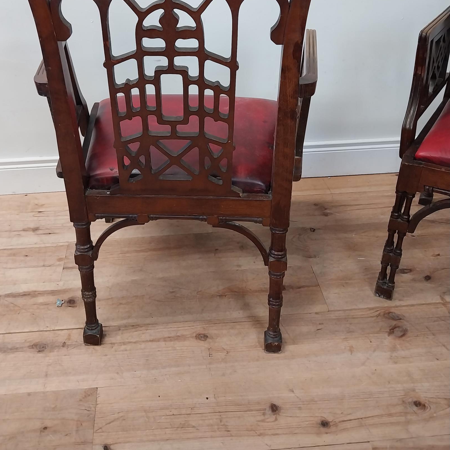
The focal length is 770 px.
**Question:** need distance the mahogany armchair at (188, 124) to the chair arm rest at (309, 65)
Tell me briefly.
**Answer:** Somewhere around 0.31 m.

**Question:** Depth of the chair arm rest at (309, 65) from the viewer? Tell me briefly.
**Answer:** That's 1.76 m.

